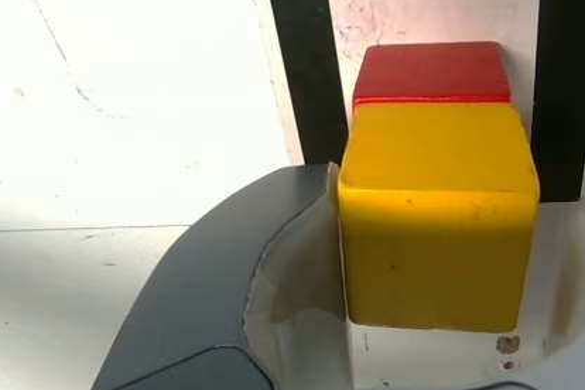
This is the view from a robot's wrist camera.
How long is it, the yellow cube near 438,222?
around 2.1 inches
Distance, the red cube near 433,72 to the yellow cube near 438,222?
around 2.3 inches
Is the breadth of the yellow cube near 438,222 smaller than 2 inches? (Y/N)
Y
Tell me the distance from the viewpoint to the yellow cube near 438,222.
around 4.3 inches
